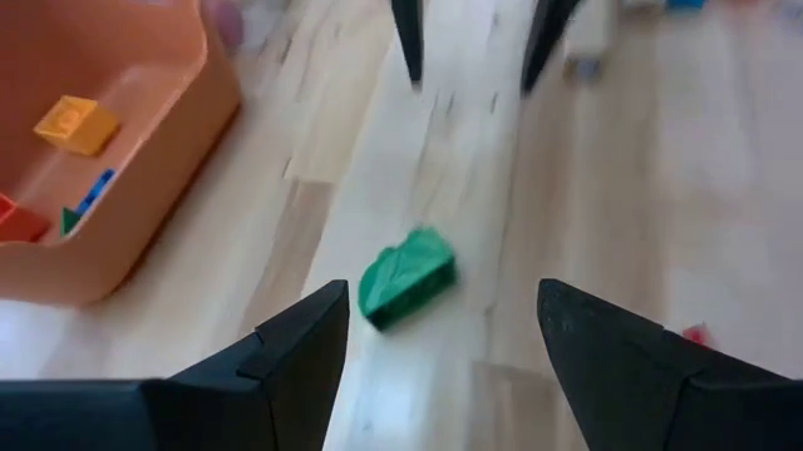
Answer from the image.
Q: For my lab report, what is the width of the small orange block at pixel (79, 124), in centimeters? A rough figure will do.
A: 4
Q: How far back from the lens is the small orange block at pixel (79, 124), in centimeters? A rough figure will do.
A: 26
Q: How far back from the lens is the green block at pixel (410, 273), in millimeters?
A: 177
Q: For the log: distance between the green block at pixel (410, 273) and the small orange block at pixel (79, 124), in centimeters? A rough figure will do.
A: 25
